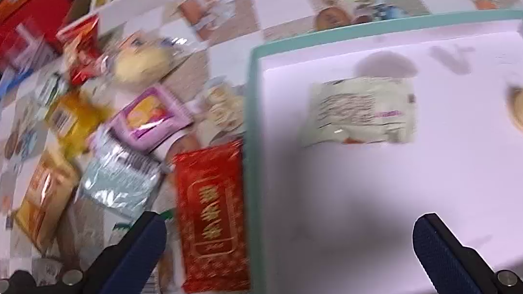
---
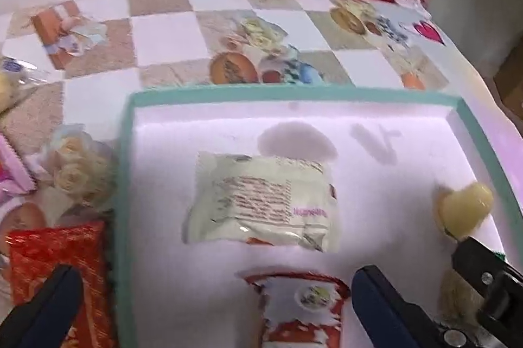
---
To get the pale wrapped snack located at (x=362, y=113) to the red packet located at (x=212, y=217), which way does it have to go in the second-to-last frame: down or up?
down
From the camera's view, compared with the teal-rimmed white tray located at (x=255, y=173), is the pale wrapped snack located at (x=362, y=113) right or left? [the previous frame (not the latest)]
right
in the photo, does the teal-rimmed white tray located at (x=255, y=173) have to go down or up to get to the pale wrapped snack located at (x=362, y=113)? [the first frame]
up
